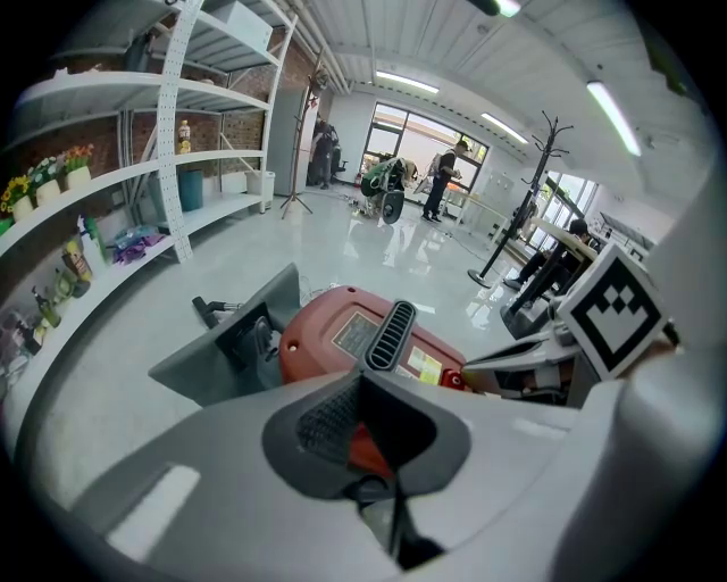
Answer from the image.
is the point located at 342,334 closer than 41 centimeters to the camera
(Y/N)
Y

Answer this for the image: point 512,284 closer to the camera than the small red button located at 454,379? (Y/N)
N

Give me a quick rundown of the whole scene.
It's a fisheye view of a bright room with a glossy pale floor, white shelving on the left and large windows at the back. A red machine body with a black handle-like part sits in the foreground, and a black coat stand is on the right. A few people are farther back, one standing near the windows and one seated on the right.

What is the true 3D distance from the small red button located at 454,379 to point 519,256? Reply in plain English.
Close to 485.9 centimeters.

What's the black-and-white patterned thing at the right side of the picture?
It's a square fiducial marker, like an ArUco or AprilTag.

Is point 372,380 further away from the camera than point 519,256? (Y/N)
N

